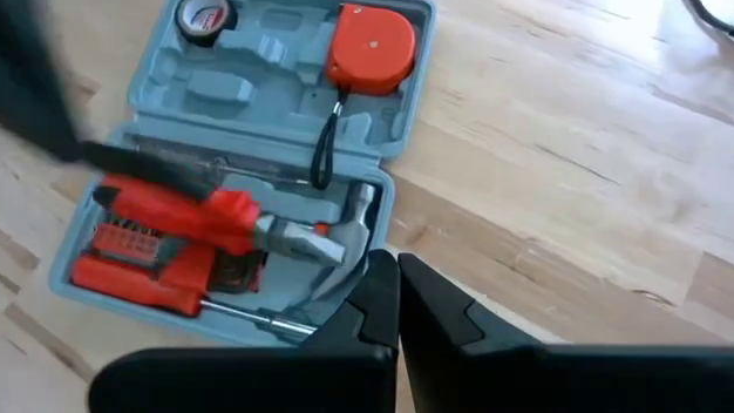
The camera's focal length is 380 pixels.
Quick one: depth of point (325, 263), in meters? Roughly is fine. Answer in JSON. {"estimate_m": 0.22}
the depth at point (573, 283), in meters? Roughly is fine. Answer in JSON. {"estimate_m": 0.23}
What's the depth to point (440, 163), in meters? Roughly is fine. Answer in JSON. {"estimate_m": 0.26}
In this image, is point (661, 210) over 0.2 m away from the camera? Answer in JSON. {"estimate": true}
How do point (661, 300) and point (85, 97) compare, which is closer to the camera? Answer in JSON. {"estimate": "point (661, 300)"}
